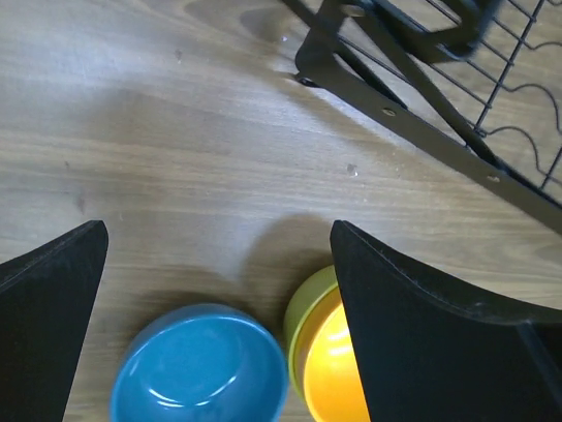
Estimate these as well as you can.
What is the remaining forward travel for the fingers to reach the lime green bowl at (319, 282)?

approx. 4.1 centimetres

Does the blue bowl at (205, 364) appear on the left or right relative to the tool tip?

left

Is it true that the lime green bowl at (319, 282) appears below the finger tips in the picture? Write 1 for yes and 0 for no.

1

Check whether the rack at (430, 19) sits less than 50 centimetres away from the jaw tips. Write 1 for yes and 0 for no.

1

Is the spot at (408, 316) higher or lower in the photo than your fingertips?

lower

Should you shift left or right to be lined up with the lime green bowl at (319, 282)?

right

